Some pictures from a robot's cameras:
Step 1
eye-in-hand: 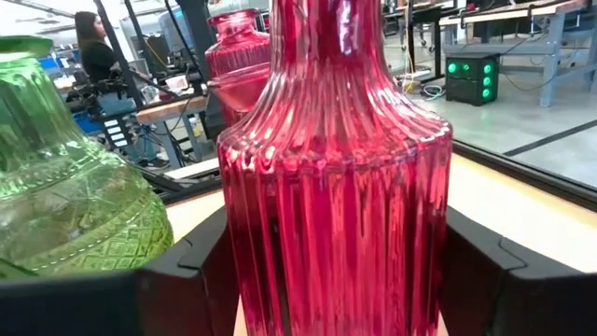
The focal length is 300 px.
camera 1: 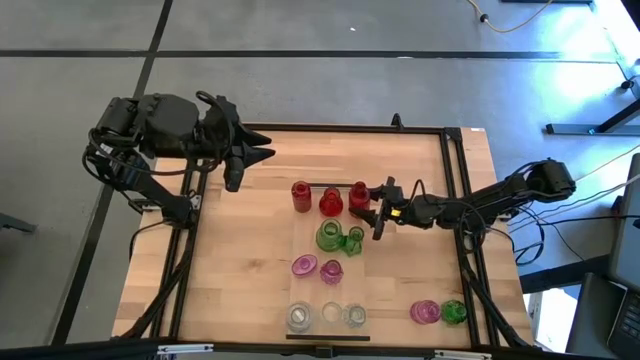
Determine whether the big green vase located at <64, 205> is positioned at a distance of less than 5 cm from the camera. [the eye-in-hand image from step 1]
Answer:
no
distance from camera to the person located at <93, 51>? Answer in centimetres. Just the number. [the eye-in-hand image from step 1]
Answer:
241.0
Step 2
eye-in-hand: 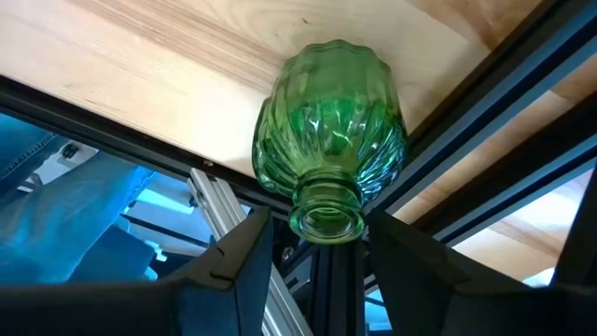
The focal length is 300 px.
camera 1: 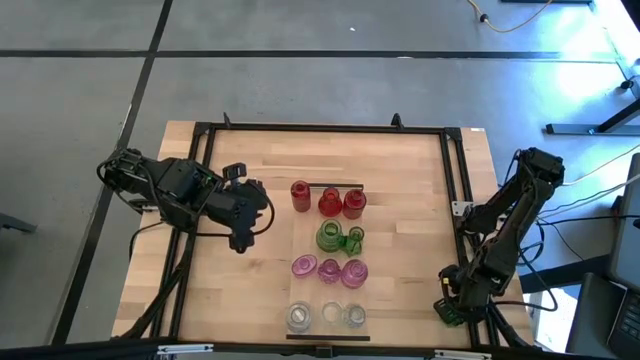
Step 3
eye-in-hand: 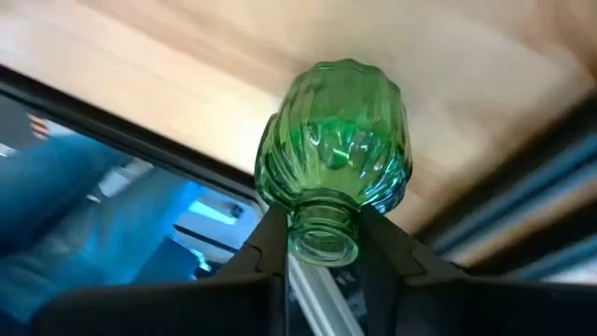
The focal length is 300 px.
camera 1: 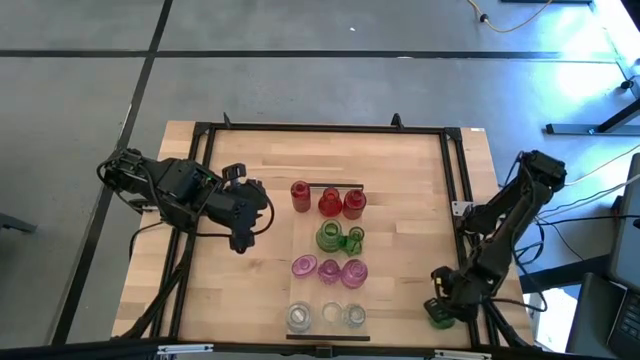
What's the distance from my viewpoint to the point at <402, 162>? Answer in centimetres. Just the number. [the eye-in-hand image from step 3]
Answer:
11.0
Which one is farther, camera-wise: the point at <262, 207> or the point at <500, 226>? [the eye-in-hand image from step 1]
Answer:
point at <500, 226>
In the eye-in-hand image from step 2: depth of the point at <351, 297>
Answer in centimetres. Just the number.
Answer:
17.2
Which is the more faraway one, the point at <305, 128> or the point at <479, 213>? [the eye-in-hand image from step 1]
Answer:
point at <479, 213>
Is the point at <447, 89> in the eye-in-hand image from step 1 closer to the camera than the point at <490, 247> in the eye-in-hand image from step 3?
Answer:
no
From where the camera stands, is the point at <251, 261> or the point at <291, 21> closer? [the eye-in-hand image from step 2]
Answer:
point at <251, 261>
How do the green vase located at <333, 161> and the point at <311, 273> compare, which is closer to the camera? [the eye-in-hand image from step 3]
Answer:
green vase located at <333, 161>
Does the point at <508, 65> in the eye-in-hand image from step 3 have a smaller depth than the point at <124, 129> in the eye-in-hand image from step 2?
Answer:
yes
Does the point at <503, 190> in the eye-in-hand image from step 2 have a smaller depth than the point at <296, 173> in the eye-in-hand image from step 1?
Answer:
no
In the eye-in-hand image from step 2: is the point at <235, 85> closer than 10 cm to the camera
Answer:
no
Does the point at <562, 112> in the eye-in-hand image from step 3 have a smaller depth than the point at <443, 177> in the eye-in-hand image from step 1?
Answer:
no
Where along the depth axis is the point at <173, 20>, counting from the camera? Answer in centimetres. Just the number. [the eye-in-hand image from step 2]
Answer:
14.5
